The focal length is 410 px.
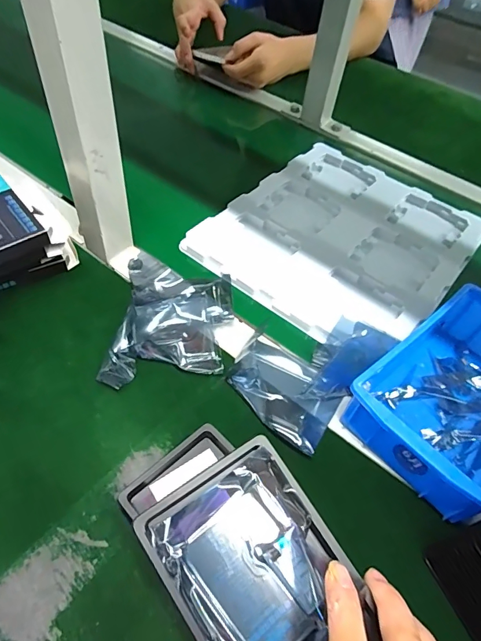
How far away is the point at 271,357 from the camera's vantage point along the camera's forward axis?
0.413 meters

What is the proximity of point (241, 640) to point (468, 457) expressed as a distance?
0.254m

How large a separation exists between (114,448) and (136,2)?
1142 millimetres

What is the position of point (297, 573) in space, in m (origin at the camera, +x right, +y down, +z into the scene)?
(0.032, 0.143, 0.225)

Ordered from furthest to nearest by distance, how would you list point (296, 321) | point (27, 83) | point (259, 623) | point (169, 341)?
point (27, 83) → point (296, 321) → point (169, 341) → point (259, 623)

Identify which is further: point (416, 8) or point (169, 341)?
point (416, 8)

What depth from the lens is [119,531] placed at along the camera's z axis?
0.297 metres

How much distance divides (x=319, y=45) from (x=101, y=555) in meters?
0.732

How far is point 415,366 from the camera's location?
42.1cm

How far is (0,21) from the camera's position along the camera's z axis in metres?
1.170

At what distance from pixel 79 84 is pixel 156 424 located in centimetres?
28.6

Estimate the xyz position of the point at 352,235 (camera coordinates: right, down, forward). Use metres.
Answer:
(0.142, -0.107, 0.542)

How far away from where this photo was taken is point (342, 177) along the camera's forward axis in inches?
25.11

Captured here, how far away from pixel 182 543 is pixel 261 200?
0.451 m

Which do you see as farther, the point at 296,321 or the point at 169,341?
the point at 296,321

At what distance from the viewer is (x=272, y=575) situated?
8.67 inches

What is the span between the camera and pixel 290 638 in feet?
0.677

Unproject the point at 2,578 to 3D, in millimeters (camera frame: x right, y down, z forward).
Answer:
(-167, 181, 269)

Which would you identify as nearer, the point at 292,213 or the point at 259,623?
the point at 259,623

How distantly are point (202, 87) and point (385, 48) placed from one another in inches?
25.87

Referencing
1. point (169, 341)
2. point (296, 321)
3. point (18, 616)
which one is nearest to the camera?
point (18, 616)

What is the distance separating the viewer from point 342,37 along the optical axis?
0.643 m

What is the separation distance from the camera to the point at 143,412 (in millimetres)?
361
